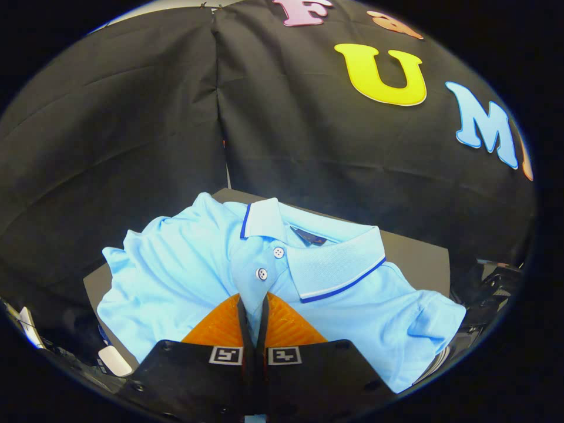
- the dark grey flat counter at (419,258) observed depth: 204 millimetres
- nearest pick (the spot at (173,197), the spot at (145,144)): the spot at (145,144)
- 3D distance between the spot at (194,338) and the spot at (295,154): 714 millimetres
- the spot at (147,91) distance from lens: 391 millimetres
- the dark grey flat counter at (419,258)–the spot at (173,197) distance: 745 millimetres
